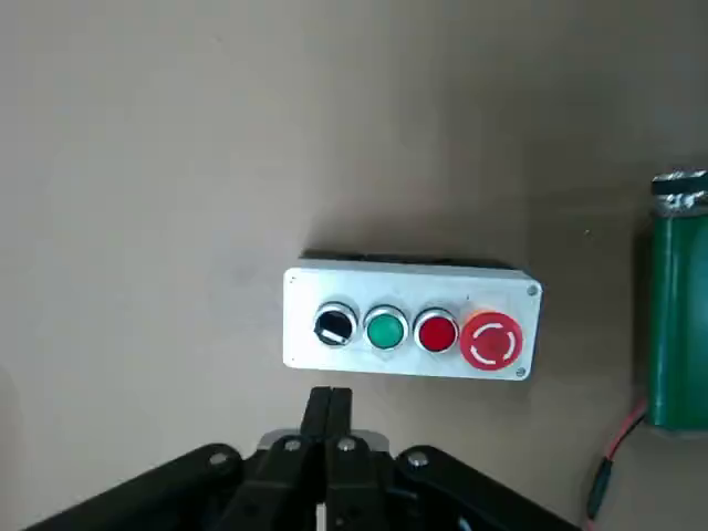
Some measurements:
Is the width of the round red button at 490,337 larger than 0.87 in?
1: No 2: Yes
2: Yes
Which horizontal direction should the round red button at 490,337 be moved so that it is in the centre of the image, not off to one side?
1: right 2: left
2: left
